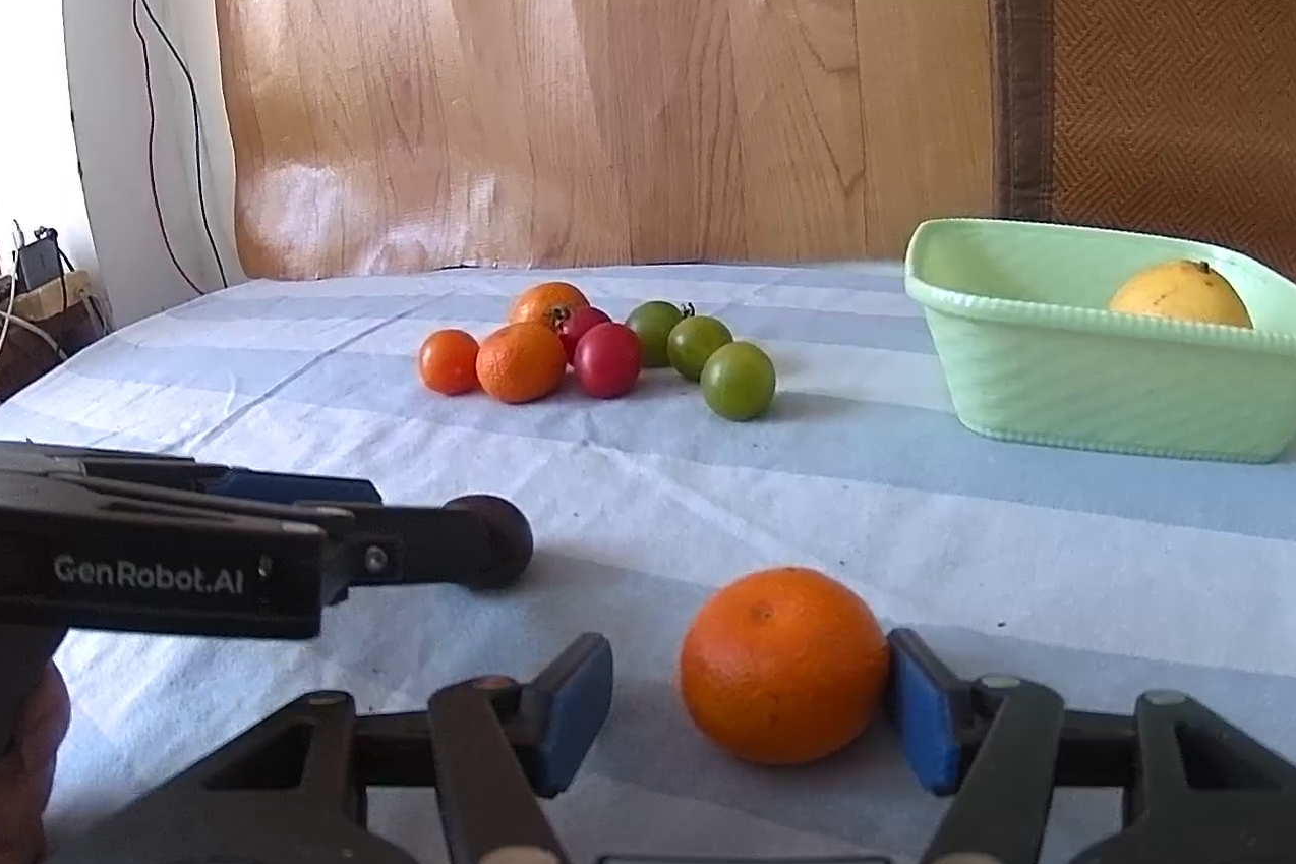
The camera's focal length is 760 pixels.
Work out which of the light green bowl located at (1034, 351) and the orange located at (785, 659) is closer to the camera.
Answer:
the orange
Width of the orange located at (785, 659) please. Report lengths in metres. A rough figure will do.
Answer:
0.04 metres
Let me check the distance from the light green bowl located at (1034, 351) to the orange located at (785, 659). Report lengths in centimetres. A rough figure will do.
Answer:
14 centimetres
